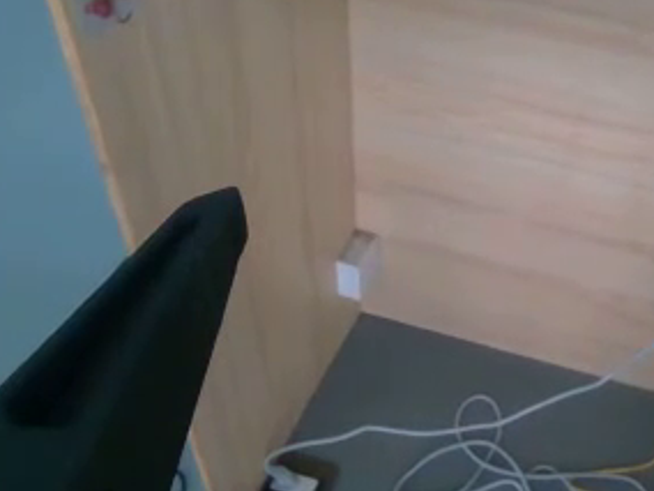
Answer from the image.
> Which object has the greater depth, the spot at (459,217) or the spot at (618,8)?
The spot at (459,217)
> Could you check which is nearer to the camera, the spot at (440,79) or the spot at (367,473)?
The spot at (440,79)
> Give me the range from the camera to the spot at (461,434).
Roughly 1218mm
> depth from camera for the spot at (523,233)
Roughly 1119mm
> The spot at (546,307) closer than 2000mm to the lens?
Yes
